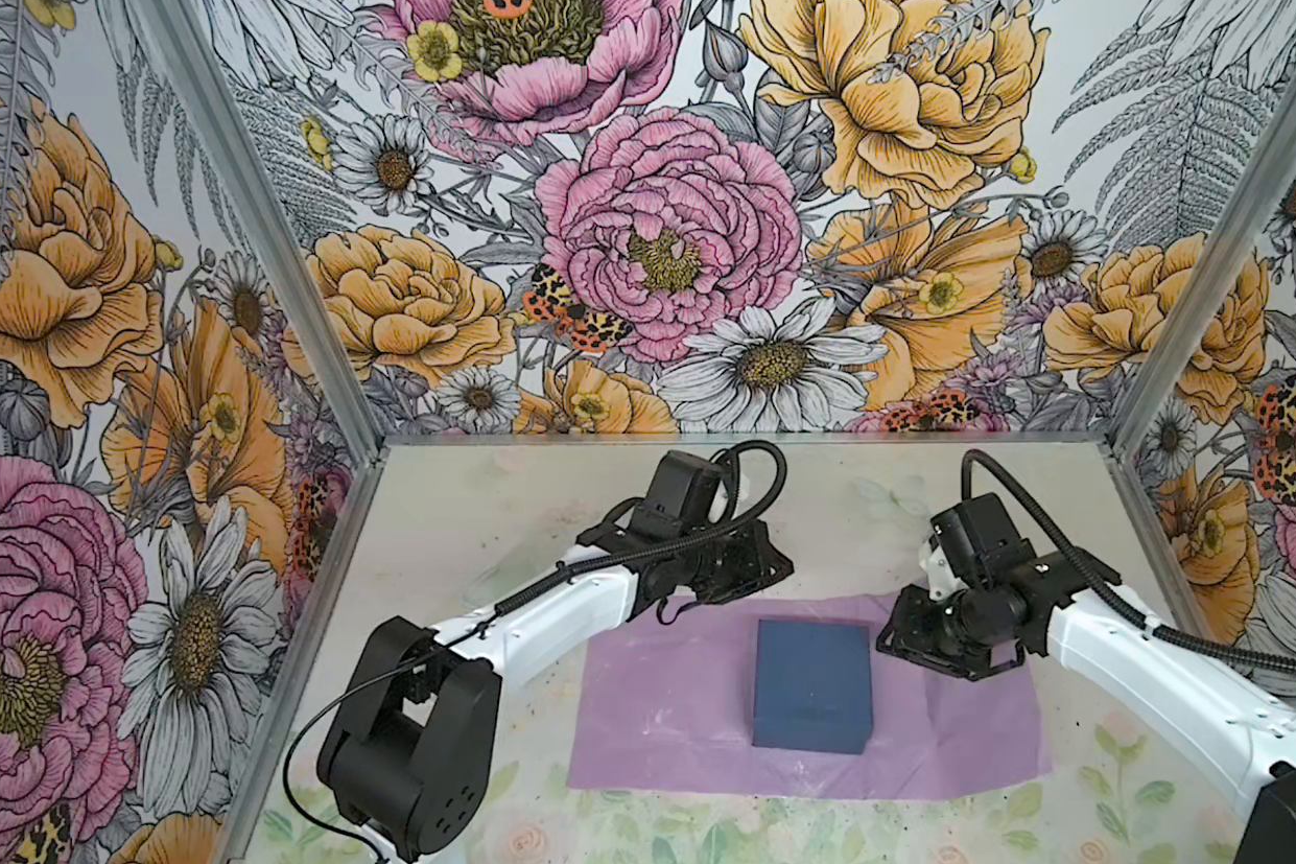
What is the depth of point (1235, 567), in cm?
102.7
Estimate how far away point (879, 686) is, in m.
0.934
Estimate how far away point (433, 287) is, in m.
1.085
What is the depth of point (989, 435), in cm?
130.2
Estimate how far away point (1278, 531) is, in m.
0.953
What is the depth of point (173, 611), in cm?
83.1
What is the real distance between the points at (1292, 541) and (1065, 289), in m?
0.425
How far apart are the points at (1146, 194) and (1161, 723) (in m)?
0.750
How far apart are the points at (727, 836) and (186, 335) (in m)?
0.796
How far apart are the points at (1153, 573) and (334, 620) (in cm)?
111.2
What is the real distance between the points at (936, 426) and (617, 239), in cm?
59.0
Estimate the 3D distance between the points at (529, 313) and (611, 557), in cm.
57.9
